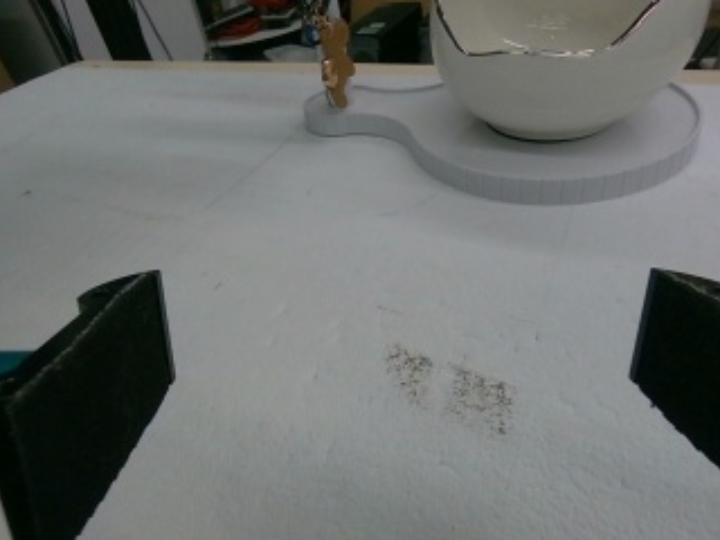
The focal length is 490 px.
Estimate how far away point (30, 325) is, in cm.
24.4
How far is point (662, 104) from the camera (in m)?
0.291
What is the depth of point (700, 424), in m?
0.075
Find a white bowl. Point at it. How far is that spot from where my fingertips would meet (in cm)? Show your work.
Where the fingertips would meet: pixel (387, 297), depth ≈ 11.2 cm
White bowl: pixel (552, 64), depth ≈ 22.4 cm
Ahead = object depth − fingertip depth = 22.4 − 11.2 = 11.2 cm
Right of the fingertips ≈ 8.5 cm
Down from the fingertips ≈ -10.1 cm
Total distance = √(ahead² + right² + down²) = √(11.2² + 8.5² + (-10.1)²) = 17.3 cm
